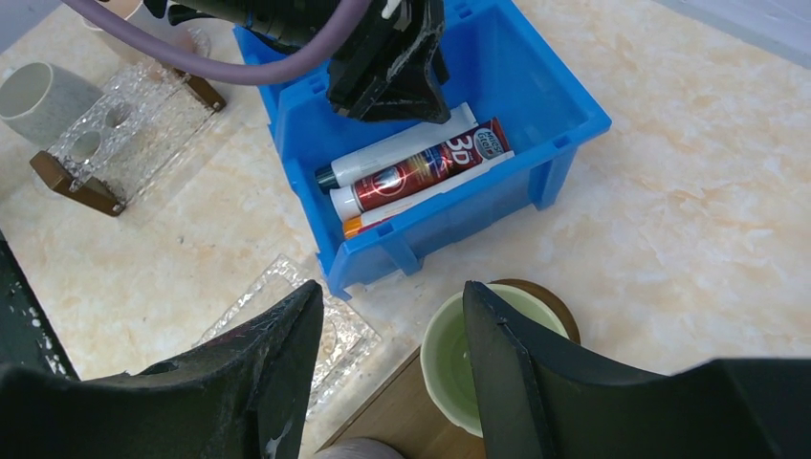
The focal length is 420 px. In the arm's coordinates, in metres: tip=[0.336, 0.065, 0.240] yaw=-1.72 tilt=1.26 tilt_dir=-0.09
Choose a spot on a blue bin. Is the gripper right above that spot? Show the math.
Blue bin: pixel (514, 81)
Where the gripper would land: (430, 334)
Error right in the picture ≈ 0.074 m
Error up in the picture ≈ 0.223 m
Picture right, in the arm's axes = (cos(yaw), sin(yaw)) = (cos(-1.72), sin(-1.72)) = (-0.149, -0.989)
Picture up, in the arm's axes = (-sin(yaw), cos(yaw)) = (0.989, -0.149)
Move = error right × picture right + error up × picture up = 0.074 × (-0.149, -0.989) + 0.223 × (0.989, -0.149) = (0.210, -0.106) m
Goal = tip + move = (0.336, 0.065) + (0.210, -0.106) = (0.546, -0.041) m
Length of the move = √(0.210² + (-0.106)²) = 0.235 m
Lined up (within 0.02 m)? 0.235 ≥ 0.02, so no
